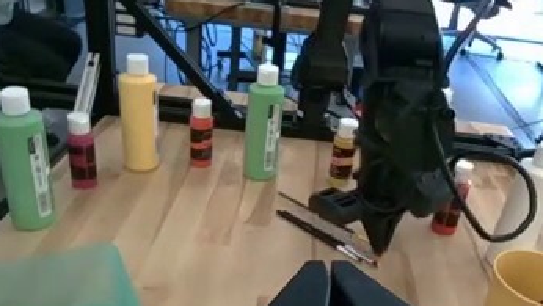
If the yellow cup slid steadily leftward across the picture while the green bottle at column 19, row 131 stayed put, would their side-to-side gap shrink at first?
Answer:
yes
Reading across the image the way English is read, which one comes earlier, the green bottle at column 19, row 131 or the yellow cup?
Answer:
the green bottle
In a y-up frame laid over the photo, is the y component of the offset vector from the green bottle at column 19, row 131 toward the yellow cup negative or positive?
Answer:
negative
In a Cartesian frame with y pointing up over the image, would subtracting the y of the yellow bottle at column 138, row 94 from the y of the yellow cup give a negative or positive number?
Answer:
negative
